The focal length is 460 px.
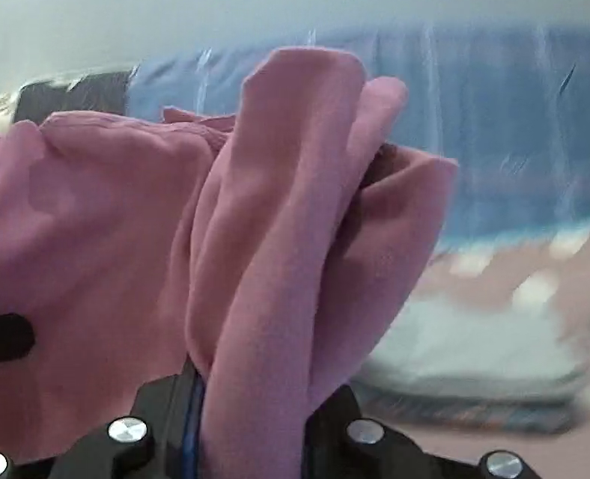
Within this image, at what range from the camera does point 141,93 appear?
125.7 centimetres

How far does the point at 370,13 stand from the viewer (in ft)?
3.757

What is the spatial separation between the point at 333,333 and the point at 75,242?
11.8 cm

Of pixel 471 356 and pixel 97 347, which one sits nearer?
pixel 97 347

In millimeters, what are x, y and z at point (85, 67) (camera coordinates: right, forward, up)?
(-698, 1373, 584)

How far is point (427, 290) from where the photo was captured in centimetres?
74.2

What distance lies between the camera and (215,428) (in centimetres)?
8.4

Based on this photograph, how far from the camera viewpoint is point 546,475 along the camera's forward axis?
27.7 centimetres

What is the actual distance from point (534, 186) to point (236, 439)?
3.411ft

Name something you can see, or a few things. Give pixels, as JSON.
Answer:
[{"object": "pink garment", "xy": [280, 238]}]

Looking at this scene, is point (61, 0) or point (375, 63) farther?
point (61, 0)

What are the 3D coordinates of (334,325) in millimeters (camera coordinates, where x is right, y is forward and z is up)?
(8, 97, -18)

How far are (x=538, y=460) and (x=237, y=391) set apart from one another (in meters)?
0.324

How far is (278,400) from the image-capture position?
0.274ft

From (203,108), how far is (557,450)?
1131mm

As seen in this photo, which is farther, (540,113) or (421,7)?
(421,7)

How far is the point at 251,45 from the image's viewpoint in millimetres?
1195

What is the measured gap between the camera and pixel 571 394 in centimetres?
34.0
